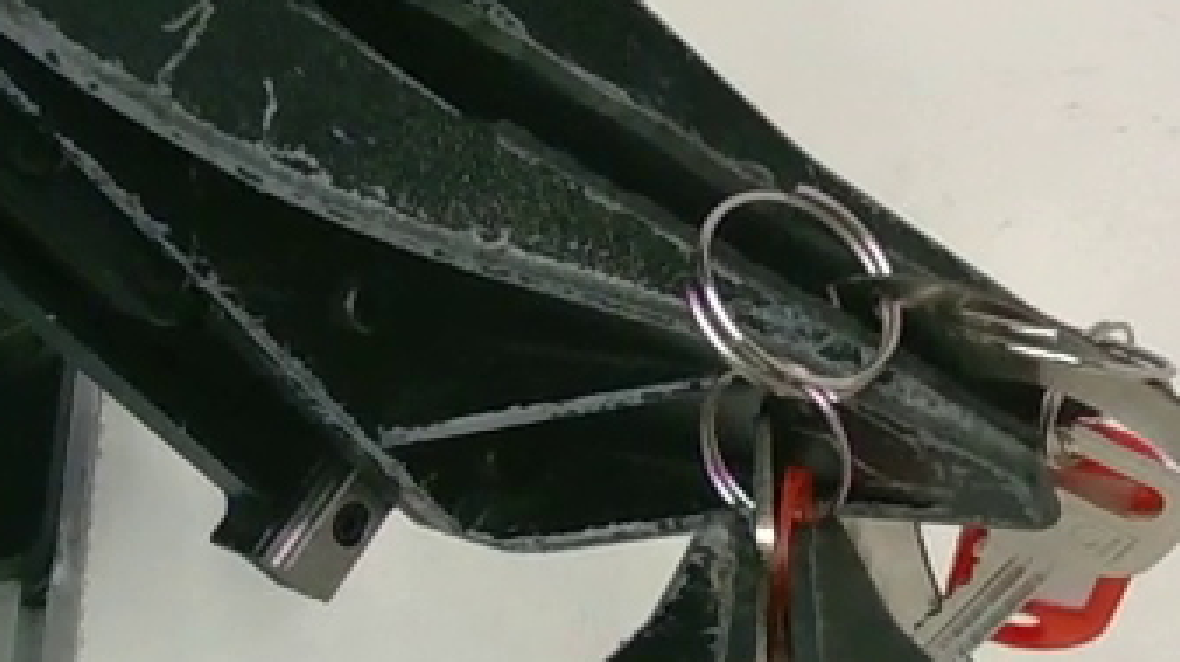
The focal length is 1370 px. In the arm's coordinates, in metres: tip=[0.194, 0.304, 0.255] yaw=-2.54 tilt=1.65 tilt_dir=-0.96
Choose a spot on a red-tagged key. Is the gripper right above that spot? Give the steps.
Red-tagged key: at (789, 618)
Where the gripper would land: (780, 545)
Offset right in the picture ≈ 0.000 m
Offset up in the picture ≈ -0.024 m
Picture right, in the arm's axes = (cos(yaw), sin(yaw)) = (cos(-2.54), sin(-2.54)) = (-0.824, -0.566)
Picture up, in the arm's axes = (-sin(yaw), cos(yaw)) = (0.566, -0.824)
Move = offset right × picture right + offset up × picture up = 0.000 × (-0.824, -0.566) + (-0.024) × (0.566, -0.824) = (-0.014, 0.020) m
Goal = tip + move = (0.194, 0.304) + (-0.014, 0.020) = (0.180, 0.324) m
Length of the move = √((-0.014)² + 0.020²) = 0.024 m
Lined up (within 0.02 m)? 0.024 ≥ 0.02, so no
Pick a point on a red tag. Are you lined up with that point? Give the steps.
Red tag: at (1073, 621)
Where the gripper would land: (780, 545)
Offset right in the picture ≈ 0.036 m
Offset up in the picture ≈ 0.002 m
Picture right, in the arm's axes = (cos(yaw), sin(yaw)) = (cos(-2.54), sin(-2.54)) = (-0.824, -0.566)
Picture up, in the arm's axes = (-sin(yaw), cos(yaw)) = (0.566, -0.824)
Move = offset right × picture right + offset up × picture up = 0.036 × (-0.824, -0.566) + 0.002 × (0.566, -0.824) = (-0.029, -0.022) m
Goal = tip + move = (0.194, 0.304) + (-0.029, -0.022) = (0.165, 0.282) m
Length of the move = √((-0.029)² + (-0.022)²) = 0.036 m
Lined up (within 0.02 m)? 0.036 ≥ 0.02, so no
